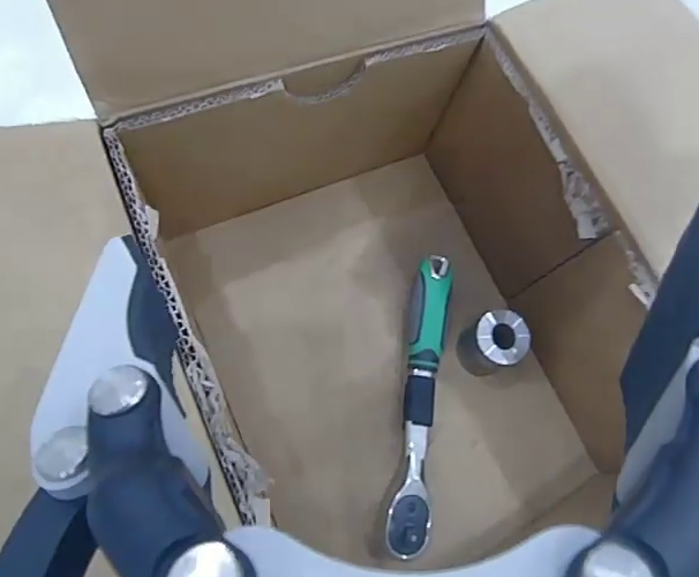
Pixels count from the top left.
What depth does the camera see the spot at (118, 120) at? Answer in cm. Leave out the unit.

27.7

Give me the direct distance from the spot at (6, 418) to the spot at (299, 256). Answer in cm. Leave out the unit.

22.9

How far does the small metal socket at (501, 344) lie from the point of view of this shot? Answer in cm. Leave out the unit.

39.2

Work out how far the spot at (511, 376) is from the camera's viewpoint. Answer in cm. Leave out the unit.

42.5

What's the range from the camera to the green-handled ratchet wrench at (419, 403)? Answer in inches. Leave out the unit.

15.5

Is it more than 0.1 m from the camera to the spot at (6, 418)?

Yes.

